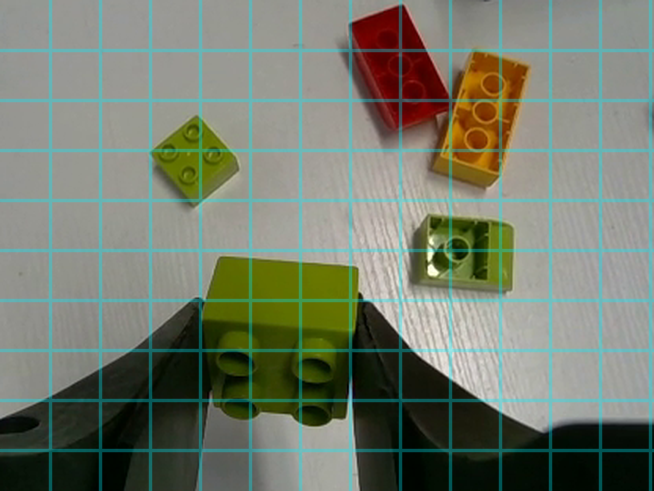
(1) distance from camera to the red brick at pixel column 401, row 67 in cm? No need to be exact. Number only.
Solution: 32
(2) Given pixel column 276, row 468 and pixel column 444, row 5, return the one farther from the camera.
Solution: pixel column 444, row 5
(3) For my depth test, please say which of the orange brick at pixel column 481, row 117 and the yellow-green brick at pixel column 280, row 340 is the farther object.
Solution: orange brick
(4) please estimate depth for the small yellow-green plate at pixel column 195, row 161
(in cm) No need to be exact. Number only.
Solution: 31
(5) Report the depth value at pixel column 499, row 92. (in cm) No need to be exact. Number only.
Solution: 32
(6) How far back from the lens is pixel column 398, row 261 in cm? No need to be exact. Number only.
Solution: 32
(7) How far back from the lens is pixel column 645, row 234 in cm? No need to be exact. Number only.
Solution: 33
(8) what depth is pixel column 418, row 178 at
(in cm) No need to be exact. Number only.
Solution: 33
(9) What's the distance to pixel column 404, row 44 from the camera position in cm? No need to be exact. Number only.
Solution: 33
